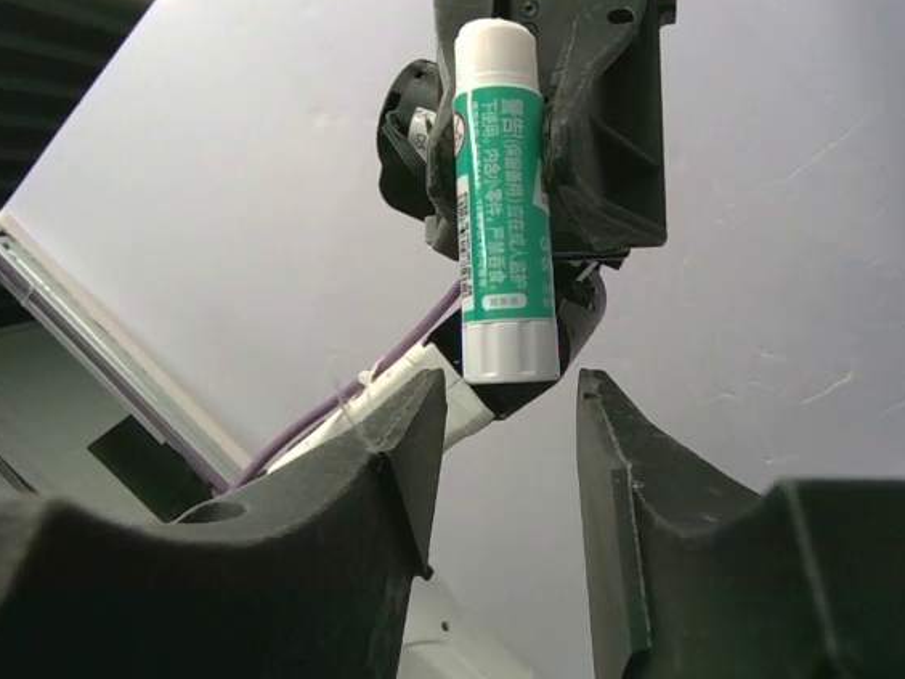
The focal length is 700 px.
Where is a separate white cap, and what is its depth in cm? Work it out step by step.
Pixel: (498, 45)
Opposite edges: (456, 56), (535, 54)
Span in pixels = √((535 - 456)² + (56 - 54)²) = 79 px
Actual span ≈ 1.6 cm
Distance = focal length · actual span / span in pixels = 700 · 1.6 / 79 = 14.2 cm
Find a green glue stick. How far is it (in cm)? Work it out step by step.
Pixel: (511, 353)
Opposite edges: (497, 19), (511, 383)
Span in pixels = √((511 - 497)² + (383 - 19)²) = 364 px
Actual span ≈ 7.5 cm
Distance = focal length · actual span / span in pixels = 700 · 7.5 / 364 = 14.4 cm
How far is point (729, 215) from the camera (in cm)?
69.2
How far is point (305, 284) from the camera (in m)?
0.786
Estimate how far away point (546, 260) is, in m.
0.142
